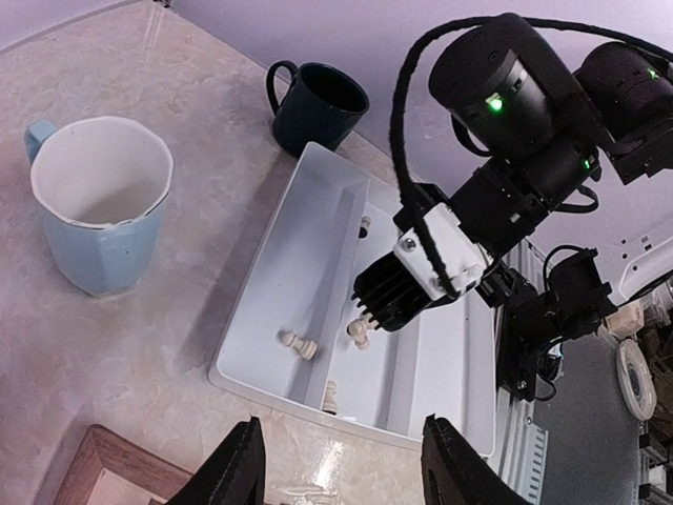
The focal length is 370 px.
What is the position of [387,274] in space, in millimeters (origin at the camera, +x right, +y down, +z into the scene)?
(26, 11, 191)

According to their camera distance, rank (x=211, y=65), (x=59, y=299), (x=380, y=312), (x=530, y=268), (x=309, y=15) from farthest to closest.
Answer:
(x=530, y=268) > (x=309, y=15) > (x=211, y=65) > (x=59, y=299) > (x=380, y=312)

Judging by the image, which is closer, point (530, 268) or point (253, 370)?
point (253, 370)

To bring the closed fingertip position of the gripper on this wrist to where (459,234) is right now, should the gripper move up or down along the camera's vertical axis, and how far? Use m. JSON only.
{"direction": "up", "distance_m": 0.062}

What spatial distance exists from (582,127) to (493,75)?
0.06 meters

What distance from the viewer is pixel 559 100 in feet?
0.55

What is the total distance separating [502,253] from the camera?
23.6 cm

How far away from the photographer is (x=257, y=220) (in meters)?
0.35

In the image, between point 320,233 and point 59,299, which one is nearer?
point 59,299

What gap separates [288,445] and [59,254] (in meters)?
0.21

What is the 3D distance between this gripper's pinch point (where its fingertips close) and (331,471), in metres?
0.20

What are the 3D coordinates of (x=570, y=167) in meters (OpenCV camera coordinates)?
(0.141, -0.052, 0.191)

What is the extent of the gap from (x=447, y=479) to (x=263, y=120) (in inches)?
16.84

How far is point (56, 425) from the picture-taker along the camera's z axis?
17.6 centimetres

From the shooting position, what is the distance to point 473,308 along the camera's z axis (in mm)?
402

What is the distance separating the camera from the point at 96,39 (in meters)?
0.36

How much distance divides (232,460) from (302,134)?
0.36 metres

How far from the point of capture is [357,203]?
0.41m

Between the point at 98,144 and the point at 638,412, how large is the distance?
916mm

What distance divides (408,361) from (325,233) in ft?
0.49

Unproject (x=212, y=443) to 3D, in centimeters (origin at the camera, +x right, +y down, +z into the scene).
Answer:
(-8.7, 13.3, 22.7)

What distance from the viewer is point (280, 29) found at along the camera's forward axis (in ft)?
1.68

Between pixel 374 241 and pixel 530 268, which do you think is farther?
pixel 530 268

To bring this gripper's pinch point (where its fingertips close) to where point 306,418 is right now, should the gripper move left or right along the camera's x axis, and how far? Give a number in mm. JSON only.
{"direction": "left", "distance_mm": 25}

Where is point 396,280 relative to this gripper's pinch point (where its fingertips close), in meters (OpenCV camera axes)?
(0.029, -0.037, 0.095)

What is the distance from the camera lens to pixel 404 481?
0.28m

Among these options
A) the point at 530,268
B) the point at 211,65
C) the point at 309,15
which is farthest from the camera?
the point at 530,268
